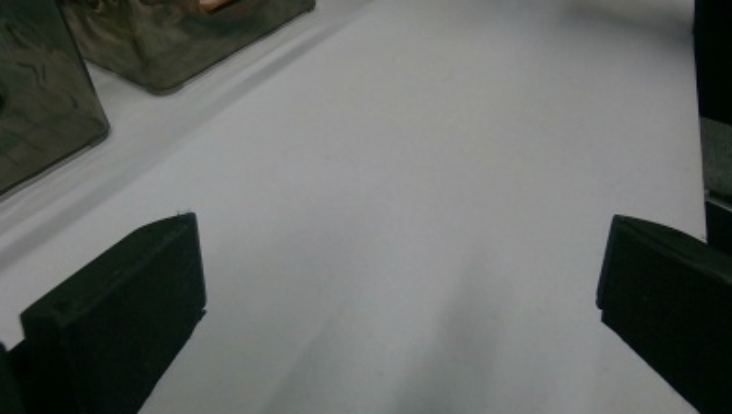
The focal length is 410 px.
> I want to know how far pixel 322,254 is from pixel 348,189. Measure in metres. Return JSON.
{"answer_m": 0.037}
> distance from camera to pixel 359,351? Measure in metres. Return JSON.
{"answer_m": 0.139}
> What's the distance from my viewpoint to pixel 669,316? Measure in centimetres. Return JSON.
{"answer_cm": 7.0}
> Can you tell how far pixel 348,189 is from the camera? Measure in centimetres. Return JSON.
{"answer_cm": 18.6}
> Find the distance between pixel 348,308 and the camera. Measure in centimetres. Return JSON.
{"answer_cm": 14.8}
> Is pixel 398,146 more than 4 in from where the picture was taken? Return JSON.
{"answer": true}
